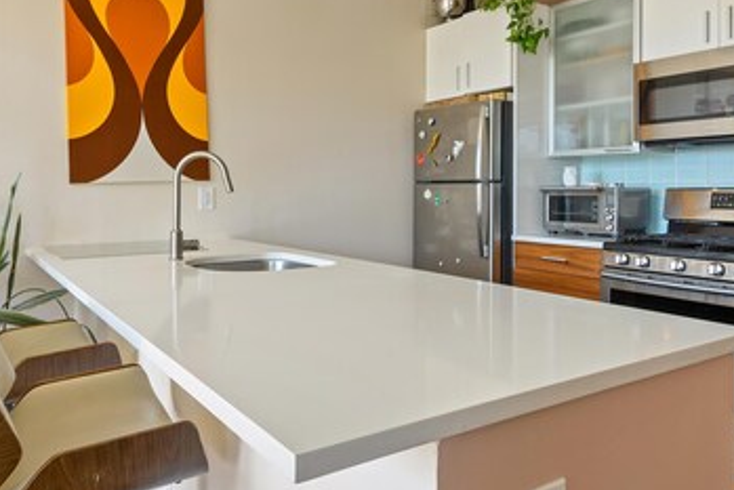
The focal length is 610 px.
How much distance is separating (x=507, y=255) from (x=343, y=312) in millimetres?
2287

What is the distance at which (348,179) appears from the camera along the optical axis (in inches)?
139

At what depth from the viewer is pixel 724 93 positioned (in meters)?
2.65

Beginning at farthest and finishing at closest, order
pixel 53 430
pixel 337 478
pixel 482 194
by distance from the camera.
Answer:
pixel 482 194
pixel 53 430
pixel 337 478

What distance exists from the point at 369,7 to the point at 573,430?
10.3 feet

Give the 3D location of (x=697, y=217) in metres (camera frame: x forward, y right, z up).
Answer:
(2.98, 1.59, 0.14)

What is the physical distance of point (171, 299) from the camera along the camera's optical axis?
1.38m

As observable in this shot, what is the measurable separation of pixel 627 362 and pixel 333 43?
9.54ft

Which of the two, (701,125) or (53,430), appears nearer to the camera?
(53,430)

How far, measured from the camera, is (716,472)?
1102 millimetres

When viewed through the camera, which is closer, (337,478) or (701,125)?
(337,478)

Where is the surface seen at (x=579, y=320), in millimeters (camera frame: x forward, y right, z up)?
(1161, 395, -135)

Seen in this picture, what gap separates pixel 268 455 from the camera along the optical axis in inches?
25.7

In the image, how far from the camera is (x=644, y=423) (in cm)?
97

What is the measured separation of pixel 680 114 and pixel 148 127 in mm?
2497

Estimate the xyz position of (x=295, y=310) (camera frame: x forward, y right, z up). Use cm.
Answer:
(126, -15, -13)

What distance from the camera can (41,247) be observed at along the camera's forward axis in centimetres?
259

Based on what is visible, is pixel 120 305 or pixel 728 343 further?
pixel 120 305

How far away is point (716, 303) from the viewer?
244 cm

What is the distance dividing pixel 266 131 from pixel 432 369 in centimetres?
255

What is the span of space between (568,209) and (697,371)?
2319mm

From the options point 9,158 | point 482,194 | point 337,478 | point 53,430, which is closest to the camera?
point 337,478

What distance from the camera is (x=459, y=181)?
3.45 metres
